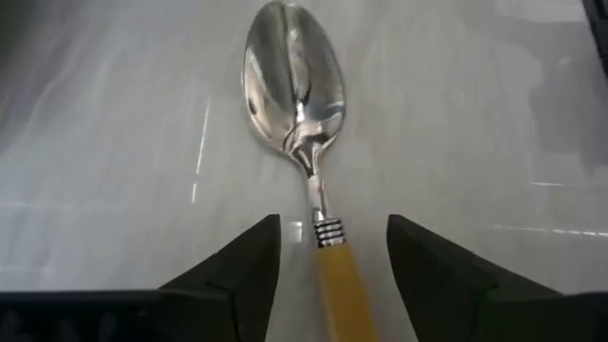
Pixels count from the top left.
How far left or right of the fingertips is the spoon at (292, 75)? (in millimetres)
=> left by 17mm
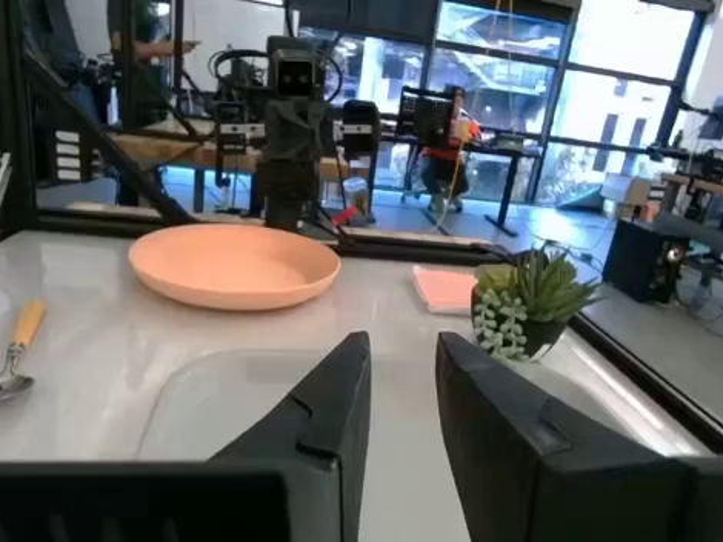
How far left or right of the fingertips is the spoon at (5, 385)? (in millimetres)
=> left by 270mm
